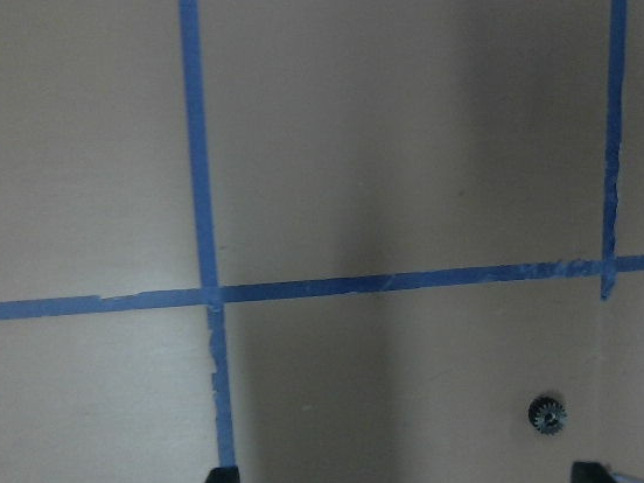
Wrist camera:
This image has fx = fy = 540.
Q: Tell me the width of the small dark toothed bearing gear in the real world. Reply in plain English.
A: Maybe 25 mm.
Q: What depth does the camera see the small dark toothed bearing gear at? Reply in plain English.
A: About 349 mm from the camera.
